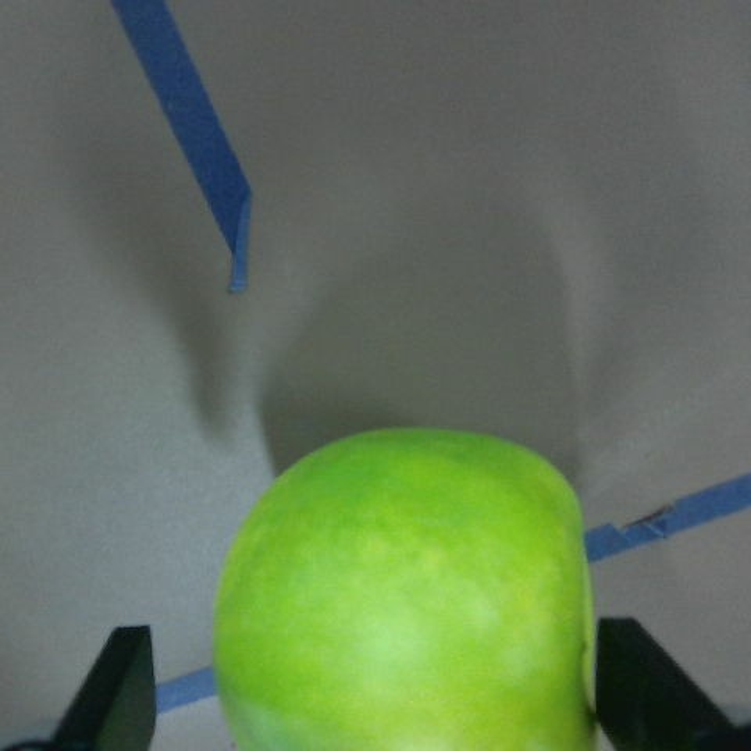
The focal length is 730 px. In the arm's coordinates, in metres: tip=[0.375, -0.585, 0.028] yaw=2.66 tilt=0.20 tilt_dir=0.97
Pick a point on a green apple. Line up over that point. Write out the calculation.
Green apple: at (404, 595)
Spot straight below the gripper: (364, 557)
Error right in the image ≈ 0.004 m
Error up in the image ≈ 0.034 m, ignoring height (the point only appears below the landing spot because of the viewpoint)
Image right, in the arm's axes = (cos(yaw), sin(yaw)) = (cos(2.66), sin(2.66)) = (-0.886, 0.463)
Image up, in the arm's axes = (-sin(yaw), cos(yaw)) = (-0.463, -0.886)
Move = error right × image right + error up × image up = 0.004 × (-0.886, 0.463) + 0.034 × (-0.463, -0.886) = (-0.019, -0.028) m
Goal = tip + move = (0.375, -0.585) + (-0.019, -0.028) = (0.356, -0.613) m
Length of the move = √((-0.019)² + (-0.028)²) = 0.034 m
Lined up to begin with (within 0.02 m)? 0.034 ≥ 0.02, so no
